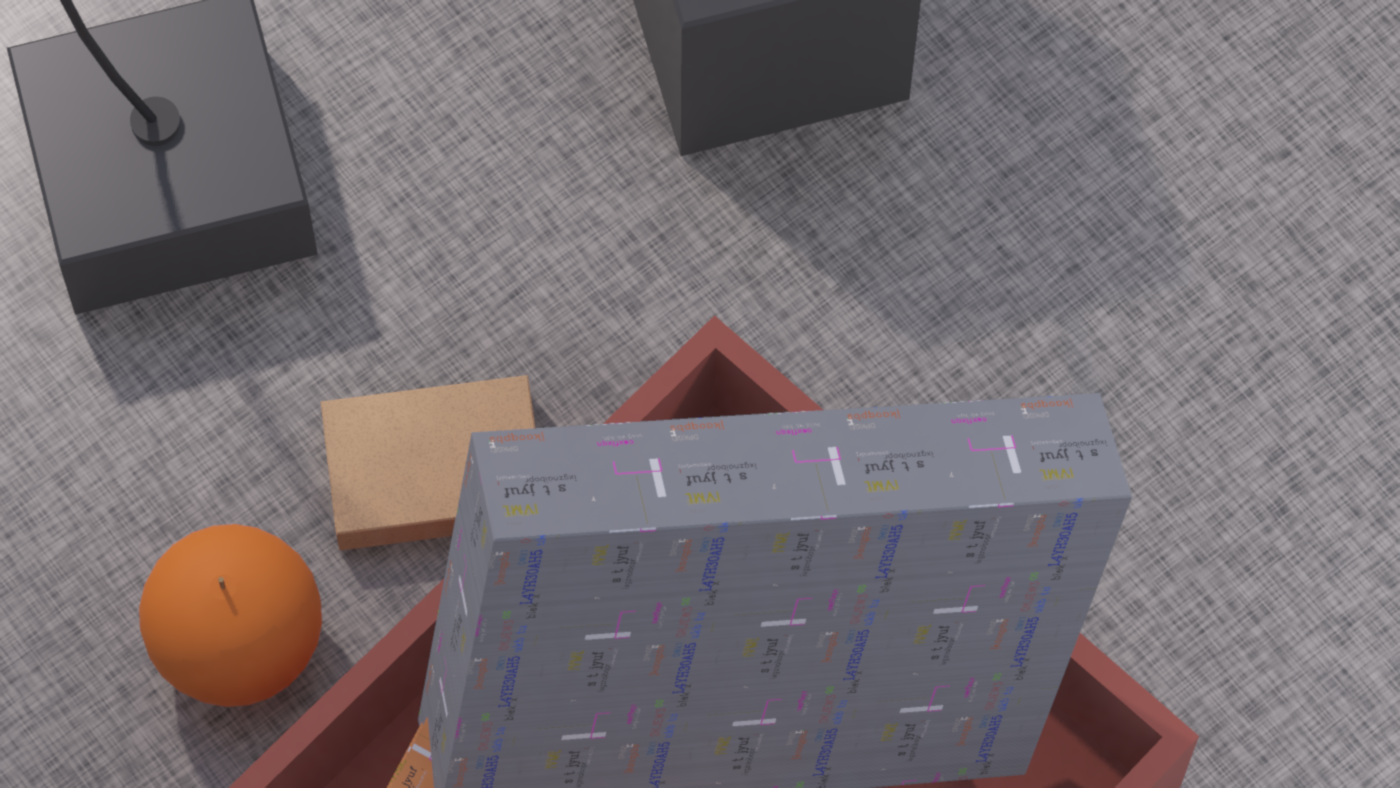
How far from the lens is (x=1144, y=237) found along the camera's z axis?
2.15 metres

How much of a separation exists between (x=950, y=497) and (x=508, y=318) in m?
0.39

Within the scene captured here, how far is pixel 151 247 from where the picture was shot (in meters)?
2.09

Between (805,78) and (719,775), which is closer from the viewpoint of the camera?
(719,775)

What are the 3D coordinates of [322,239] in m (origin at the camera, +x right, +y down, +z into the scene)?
(-0.185, -0.076, 2.151)

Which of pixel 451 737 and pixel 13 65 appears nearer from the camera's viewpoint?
pixel 451 737

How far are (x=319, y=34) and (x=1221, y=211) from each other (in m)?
0.46

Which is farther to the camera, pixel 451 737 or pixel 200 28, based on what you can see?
pixel 200 28

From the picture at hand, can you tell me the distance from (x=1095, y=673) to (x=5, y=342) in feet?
1.82

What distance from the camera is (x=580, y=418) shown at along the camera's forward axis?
2116 millimetres

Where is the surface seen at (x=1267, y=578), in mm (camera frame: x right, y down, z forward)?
(270, 88, 2087)

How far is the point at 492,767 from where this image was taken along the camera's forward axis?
6.231 ft

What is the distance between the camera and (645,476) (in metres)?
1.79

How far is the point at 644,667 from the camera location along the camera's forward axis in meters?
1.86

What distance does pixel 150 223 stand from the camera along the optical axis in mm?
2084

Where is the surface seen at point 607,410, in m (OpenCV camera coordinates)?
(-0.045, 0.008, 2.118)

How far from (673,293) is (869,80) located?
0.14 m

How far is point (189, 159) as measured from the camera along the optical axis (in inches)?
82.57

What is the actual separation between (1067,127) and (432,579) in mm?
391

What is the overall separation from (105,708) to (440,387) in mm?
219

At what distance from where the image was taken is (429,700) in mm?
1929
